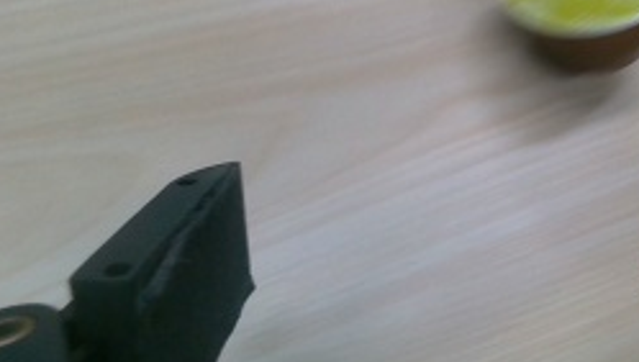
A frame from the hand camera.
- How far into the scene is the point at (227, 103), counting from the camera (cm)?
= 16.7
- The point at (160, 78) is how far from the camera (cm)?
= 17.0
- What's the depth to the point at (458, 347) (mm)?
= 137
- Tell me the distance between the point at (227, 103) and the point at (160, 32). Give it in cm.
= 3.4
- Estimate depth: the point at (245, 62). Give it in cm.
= 17.3
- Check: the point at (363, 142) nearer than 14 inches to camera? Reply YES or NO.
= YES.
